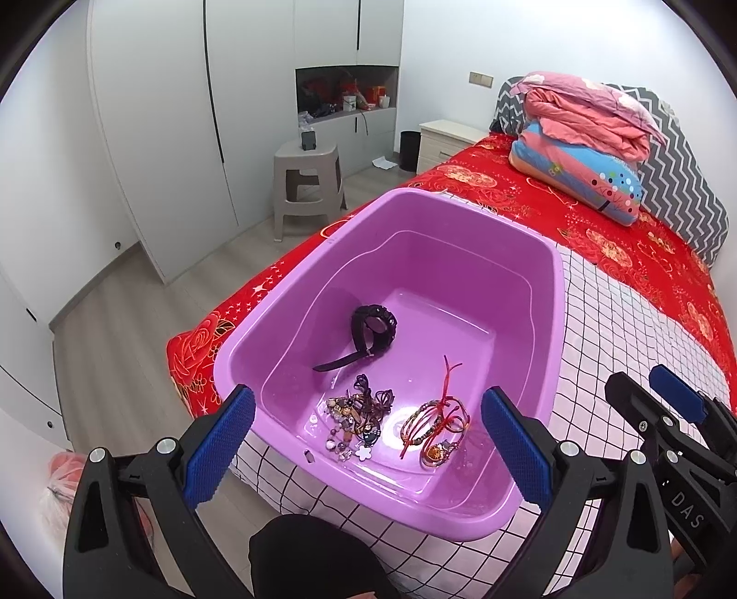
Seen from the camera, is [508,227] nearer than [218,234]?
Yes

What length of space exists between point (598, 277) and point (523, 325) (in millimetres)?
501

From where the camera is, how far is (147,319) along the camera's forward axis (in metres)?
1.065

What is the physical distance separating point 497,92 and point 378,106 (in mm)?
944

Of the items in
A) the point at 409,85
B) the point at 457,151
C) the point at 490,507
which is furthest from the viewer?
the point at 409,85

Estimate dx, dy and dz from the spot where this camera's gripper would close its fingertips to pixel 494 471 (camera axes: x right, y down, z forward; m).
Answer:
(0.101, 0.097, 0.053)

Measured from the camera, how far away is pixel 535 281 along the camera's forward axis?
0.333 meters

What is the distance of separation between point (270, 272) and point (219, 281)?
0.884 metres

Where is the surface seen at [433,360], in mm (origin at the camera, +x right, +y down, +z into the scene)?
(98, 79, 413)

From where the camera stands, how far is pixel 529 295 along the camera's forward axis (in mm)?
342

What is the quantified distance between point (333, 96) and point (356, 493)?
232.5 cm

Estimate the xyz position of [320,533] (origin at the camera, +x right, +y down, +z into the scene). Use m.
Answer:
(-0.055, 0.257, 0.244)

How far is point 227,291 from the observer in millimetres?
1197

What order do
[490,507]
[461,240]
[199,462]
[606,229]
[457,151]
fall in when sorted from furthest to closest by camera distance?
1. [457,151]
2. [606,229]
3. [461,240]
4. [490,507]
5. [199,462]

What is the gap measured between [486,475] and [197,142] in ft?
4.811

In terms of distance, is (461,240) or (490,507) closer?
(490,507)

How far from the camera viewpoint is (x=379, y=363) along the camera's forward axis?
0.406 metres

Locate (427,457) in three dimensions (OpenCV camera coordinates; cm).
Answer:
(7.4, 18.9, 31.7)

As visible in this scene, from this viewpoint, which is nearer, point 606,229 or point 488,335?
point 488,335

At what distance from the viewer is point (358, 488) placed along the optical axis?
145 mm

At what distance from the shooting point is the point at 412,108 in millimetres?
1844

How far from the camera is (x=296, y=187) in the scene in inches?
53.57

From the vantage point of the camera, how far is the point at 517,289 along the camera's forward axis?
37.1 cm

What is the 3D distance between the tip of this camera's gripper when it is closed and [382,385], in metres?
0.265

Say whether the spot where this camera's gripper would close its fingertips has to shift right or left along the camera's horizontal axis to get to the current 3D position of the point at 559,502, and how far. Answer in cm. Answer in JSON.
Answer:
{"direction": "right", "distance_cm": 4.6}

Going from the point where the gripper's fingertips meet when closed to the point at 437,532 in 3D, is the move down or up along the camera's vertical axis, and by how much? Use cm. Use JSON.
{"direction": "down", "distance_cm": 9.9}

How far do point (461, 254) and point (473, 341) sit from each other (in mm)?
142
